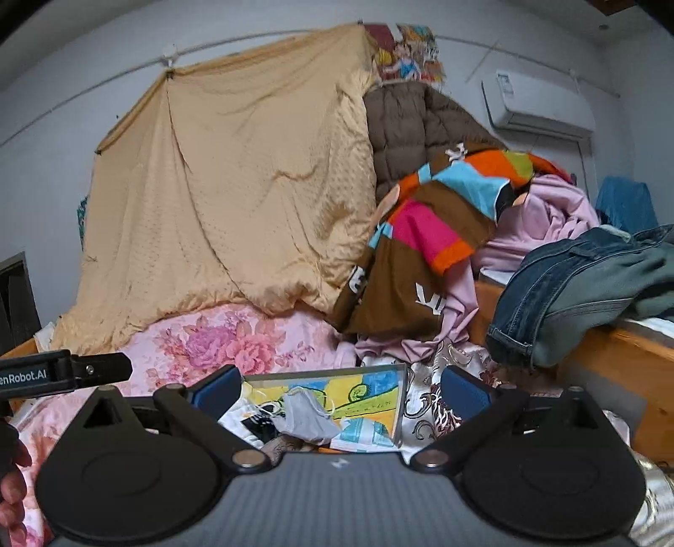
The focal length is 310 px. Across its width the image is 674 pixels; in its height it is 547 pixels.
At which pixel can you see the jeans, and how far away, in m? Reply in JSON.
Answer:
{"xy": [590, 290], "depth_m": 0.252}

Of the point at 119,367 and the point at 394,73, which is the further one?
the point at 394,73

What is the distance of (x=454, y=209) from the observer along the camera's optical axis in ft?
1.700

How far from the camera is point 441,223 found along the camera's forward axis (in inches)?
20.57

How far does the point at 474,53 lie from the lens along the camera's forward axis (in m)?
1.176

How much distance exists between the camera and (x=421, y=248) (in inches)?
20.93

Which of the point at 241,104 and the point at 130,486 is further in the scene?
the point at 241,104

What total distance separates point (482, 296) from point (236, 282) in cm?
60.7

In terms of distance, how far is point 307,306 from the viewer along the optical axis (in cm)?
79.9

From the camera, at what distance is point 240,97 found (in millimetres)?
1015

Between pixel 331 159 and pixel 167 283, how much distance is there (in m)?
0.577

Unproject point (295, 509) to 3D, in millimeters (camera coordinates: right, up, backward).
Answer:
(-8, -36, -42)

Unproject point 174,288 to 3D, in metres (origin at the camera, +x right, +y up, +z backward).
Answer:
(-0.473, 0.011, -0.793)

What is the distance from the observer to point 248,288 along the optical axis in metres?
0.767

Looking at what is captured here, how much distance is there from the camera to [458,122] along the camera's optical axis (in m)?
0.805

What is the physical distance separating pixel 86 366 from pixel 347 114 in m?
0.815

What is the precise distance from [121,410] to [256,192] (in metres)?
1.026

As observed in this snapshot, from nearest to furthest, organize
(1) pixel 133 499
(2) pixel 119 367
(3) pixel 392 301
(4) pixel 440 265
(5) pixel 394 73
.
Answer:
(1) pixel 133 499 < (2) pixel 119 367 < (4) pixel 440 265 < (3) pixel 392 301 < (5) pixel 394 73
